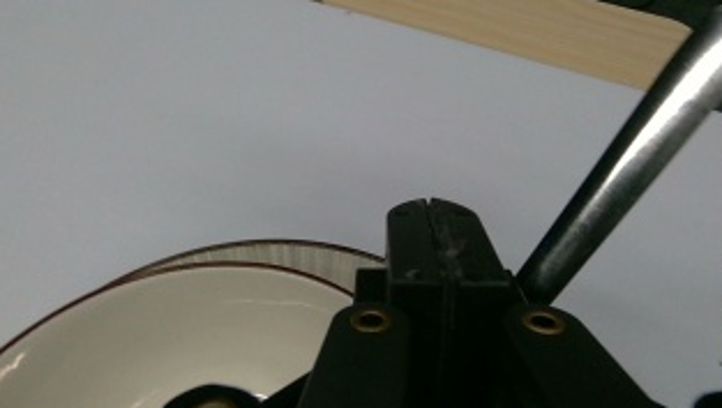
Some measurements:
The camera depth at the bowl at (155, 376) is 11.7 centimetres.
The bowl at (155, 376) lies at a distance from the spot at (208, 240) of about 8.8 centimetres.
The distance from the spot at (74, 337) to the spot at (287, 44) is 19.2 centimetres.
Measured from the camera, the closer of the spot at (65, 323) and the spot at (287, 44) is the spot at (65, 323).
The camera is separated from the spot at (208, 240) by 20.1 centimetres.
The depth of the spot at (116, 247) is 20.0 centimetres.
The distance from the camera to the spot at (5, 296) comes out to 19.0 centimetres.
